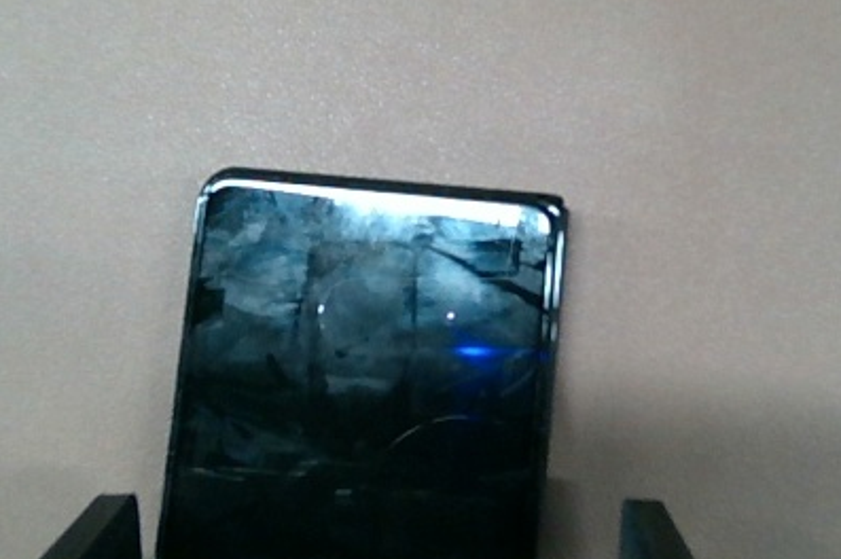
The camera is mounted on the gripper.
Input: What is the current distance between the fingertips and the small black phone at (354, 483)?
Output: 1.5cm
